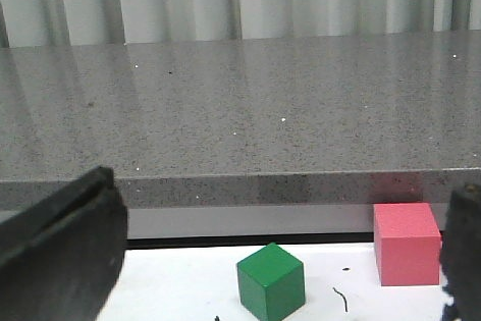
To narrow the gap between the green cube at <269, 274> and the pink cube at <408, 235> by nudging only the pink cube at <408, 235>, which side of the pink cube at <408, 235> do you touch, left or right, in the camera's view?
right
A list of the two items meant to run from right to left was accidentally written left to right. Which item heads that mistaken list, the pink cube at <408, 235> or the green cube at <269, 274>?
the green cube
